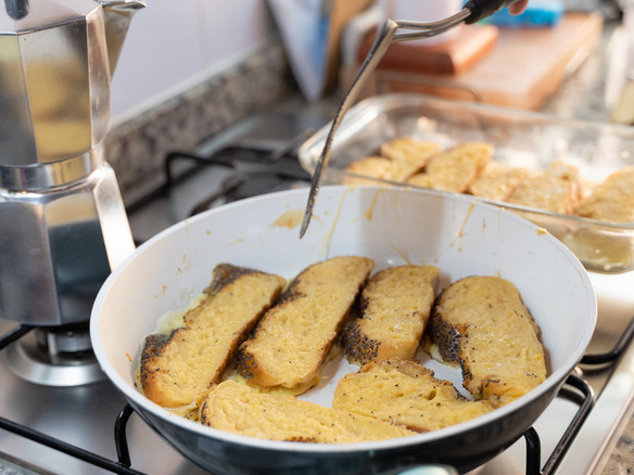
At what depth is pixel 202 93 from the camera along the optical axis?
3.76ft

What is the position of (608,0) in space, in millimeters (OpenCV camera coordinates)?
(629, -512, 1646)

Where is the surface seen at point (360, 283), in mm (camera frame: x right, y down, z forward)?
(43, 45, 739)

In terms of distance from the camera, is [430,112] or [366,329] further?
[430,112]

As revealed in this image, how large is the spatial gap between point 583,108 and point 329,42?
1.43 ft

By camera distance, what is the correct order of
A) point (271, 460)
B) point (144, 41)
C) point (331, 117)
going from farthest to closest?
1. point (331, 117)
2. point (144, 41)
3. point (271, 460)

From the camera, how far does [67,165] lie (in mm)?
663

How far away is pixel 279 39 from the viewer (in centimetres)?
132

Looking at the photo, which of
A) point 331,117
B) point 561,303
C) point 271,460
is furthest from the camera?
point 331,117

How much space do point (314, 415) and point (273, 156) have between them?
1.87 ft

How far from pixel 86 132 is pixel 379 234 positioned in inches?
12.1

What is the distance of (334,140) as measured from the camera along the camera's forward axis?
981 mm

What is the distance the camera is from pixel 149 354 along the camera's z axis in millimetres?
632

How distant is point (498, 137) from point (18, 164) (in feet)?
2.07

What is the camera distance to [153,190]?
102 cm

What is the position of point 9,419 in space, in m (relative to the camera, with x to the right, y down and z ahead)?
(-0.27, 0.16, 0.67)

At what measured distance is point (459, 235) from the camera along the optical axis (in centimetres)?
76

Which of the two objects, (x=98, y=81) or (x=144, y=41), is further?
(x=144, y=41)

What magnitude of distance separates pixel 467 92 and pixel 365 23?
244 mm

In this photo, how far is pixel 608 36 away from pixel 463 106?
73cm

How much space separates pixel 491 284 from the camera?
71 cm

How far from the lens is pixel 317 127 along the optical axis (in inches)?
47.1

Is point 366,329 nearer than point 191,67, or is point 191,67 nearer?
point 366,329
